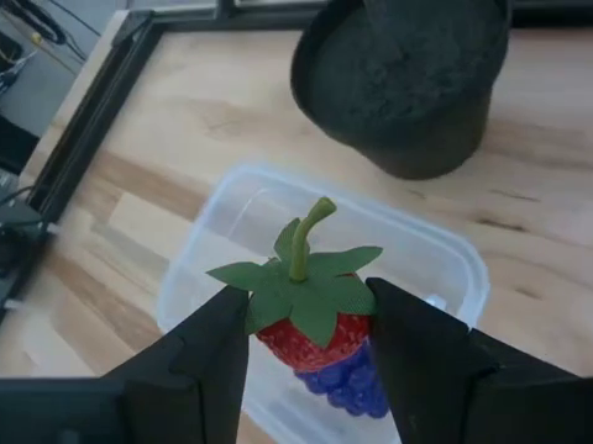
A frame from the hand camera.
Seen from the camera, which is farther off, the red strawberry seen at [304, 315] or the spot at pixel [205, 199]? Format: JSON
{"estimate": "spot at pixel [205, 199]"}

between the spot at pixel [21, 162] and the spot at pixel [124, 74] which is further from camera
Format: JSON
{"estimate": "spot at pixel [21, 162]"}

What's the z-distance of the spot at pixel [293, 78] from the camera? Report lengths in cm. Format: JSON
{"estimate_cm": 25.2}

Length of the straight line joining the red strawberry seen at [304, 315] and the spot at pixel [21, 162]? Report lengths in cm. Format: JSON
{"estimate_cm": 94.4}

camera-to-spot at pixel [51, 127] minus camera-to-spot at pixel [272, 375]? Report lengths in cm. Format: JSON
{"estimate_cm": 31.3}

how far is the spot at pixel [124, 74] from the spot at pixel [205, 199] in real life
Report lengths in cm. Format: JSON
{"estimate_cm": 27.2}

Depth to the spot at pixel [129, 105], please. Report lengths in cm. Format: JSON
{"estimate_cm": 52.6}

